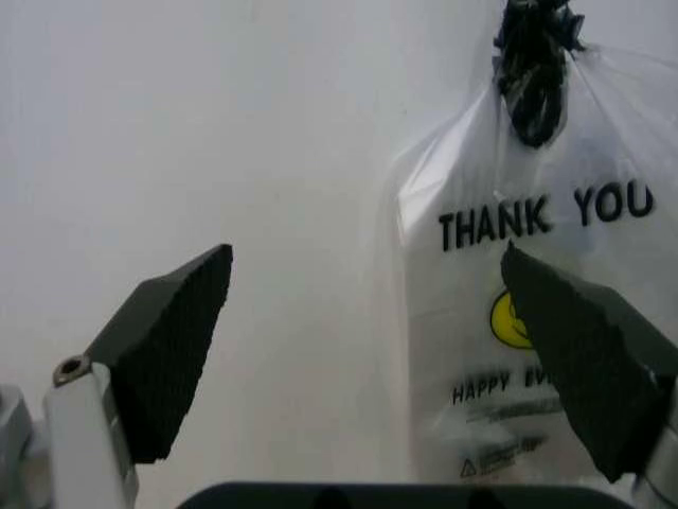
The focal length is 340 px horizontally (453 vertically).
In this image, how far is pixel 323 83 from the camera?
0.371 m

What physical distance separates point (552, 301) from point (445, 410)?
313 millimetres

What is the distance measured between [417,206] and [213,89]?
9.11 inches

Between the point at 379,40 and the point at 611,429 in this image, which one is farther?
the point at 379,40

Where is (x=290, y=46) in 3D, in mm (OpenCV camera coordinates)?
(-48, -167, 363)

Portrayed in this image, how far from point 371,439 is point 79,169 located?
1.261 ft

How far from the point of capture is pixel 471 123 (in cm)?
37.0

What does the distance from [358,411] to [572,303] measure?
0.339m

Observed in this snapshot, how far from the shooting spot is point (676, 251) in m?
0.380

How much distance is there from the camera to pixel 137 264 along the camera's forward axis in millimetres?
359

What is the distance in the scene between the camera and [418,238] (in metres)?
0.356

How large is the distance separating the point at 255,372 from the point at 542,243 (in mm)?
339

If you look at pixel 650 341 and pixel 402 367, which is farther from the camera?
pixel 402 367

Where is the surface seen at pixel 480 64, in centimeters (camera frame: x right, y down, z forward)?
(16.5, -16.4, 38.9)

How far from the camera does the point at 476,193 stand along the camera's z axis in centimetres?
37.6

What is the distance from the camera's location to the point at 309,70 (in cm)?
36.8

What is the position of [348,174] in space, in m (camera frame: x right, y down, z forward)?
(0.013, -0.068, 0.382)

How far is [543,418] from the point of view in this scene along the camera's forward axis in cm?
38.9

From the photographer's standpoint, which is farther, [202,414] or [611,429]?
[202,414]

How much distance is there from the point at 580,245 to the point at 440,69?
215 millimetres

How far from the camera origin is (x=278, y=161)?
0.371 meters
